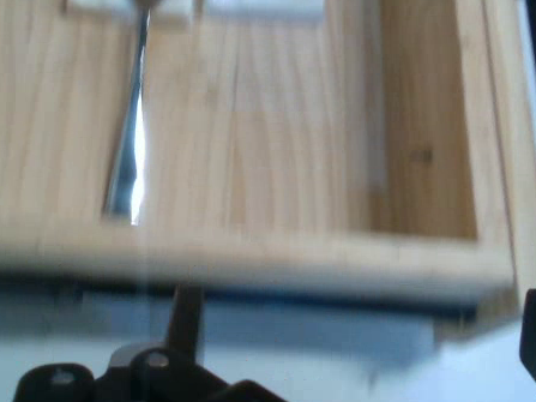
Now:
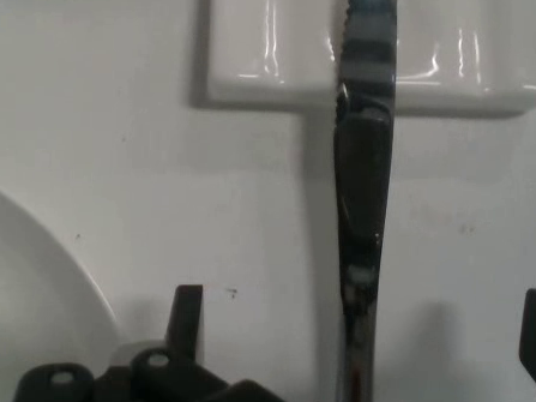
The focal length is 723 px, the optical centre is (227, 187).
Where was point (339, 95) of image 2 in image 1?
out of view
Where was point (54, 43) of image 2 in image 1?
out of view
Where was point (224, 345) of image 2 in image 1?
out of view
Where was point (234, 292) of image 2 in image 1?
out of view
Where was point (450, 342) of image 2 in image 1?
out of view
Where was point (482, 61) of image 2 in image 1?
out of view
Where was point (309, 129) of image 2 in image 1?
out of view
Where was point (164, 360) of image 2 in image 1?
on the gripper
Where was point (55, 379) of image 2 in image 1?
on the gripper
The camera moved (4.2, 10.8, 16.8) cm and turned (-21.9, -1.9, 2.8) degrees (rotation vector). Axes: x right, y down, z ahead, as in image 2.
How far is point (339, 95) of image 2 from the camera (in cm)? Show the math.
Match in image 1: out of view, so can't triangulate
Depth ≈ 22.0 cm
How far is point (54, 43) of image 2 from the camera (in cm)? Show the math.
Match in image 1: out of view, so can't triangulate
Depth ≈ 22.9 cm
